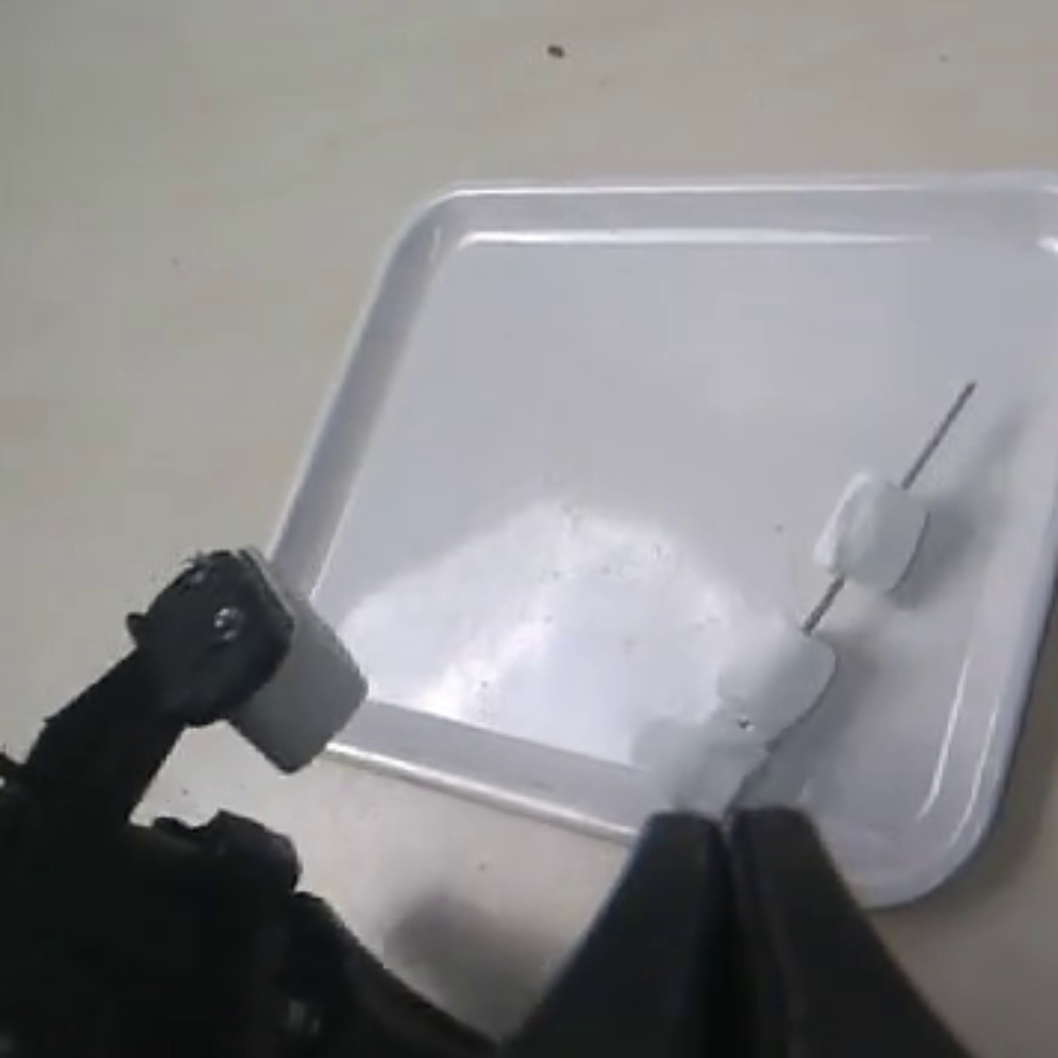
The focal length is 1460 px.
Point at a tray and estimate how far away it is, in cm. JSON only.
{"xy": [610, 396], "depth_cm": 43.4}
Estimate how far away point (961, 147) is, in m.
0.408
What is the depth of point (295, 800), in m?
0.437
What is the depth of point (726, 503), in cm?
39.8
